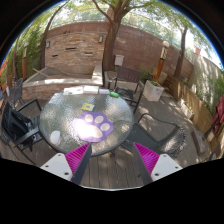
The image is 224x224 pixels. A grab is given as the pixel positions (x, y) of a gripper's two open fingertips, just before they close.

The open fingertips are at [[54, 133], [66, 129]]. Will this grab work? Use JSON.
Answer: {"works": false, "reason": "finger_hits_object"}

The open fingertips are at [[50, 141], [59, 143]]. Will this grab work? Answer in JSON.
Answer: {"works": true}

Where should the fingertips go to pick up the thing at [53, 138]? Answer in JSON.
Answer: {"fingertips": [[50, 139], [62, 135]]}

